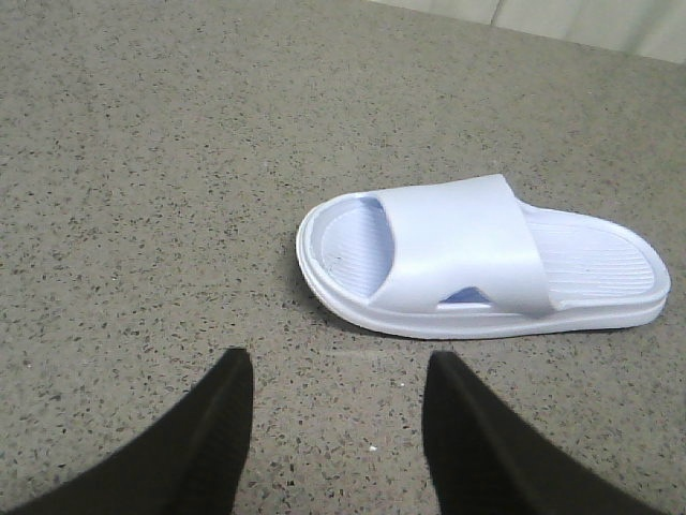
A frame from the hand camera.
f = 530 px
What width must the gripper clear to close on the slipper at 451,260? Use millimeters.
Approximately 92 mm.
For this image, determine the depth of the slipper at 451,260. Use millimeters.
Looks like 274 mm.
